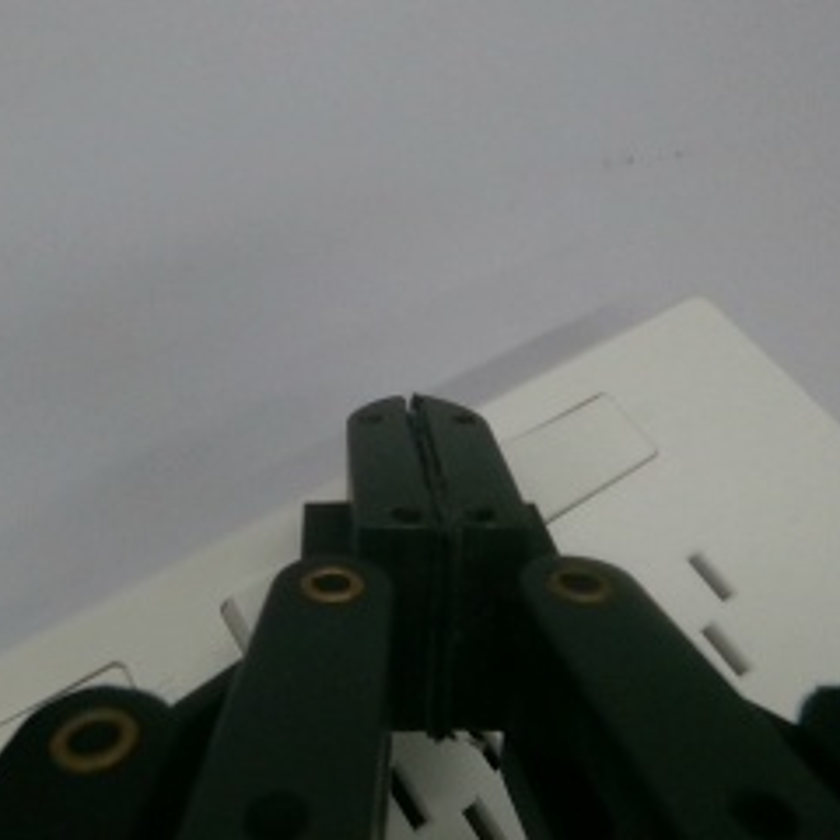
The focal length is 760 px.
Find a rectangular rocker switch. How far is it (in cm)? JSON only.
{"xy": [572, 456], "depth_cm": 12.2}
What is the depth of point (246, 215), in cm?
18.0
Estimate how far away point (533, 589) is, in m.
0.072
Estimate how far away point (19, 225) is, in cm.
17.2
